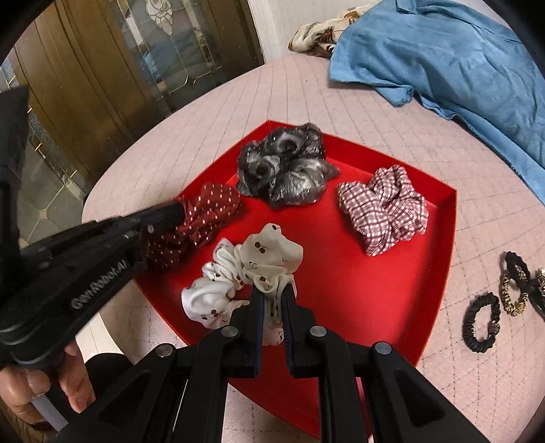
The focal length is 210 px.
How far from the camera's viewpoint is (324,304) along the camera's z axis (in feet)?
0.481

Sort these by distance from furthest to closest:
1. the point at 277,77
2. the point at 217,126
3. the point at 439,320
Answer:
the point at 277,77, the point at 217,126, the point at 439,320

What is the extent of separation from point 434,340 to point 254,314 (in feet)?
0.497

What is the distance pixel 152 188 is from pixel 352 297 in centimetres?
28.7

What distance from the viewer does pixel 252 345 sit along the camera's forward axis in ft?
0.230

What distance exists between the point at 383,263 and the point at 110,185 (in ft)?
1.548

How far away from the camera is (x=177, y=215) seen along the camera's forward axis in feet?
0.456

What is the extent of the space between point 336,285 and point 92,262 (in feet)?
0.512

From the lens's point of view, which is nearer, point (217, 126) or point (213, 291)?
point (213, 291)

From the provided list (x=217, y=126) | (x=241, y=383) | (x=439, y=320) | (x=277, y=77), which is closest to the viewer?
(x=241, y=383)

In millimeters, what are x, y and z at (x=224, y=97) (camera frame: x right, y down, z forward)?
(-112, -295, 433)

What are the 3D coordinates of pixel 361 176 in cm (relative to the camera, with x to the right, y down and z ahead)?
(9.6, -5.0, 21.2)

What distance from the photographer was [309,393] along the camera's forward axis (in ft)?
0.359

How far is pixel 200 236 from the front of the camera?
0.169 metres

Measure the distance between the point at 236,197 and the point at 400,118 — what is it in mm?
315

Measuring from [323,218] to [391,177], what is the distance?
0.078 meters

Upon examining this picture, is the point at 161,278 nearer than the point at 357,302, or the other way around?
the point at 357,302

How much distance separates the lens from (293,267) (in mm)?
119

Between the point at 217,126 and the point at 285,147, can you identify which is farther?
the point at 217,126

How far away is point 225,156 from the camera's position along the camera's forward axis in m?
0.217

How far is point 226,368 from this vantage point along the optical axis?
2.41 inches

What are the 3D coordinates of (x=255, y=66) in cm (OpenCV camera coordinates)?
(-8.1, -80.1, 87.3)

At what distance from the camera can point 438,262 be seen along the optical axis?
13.1 cm
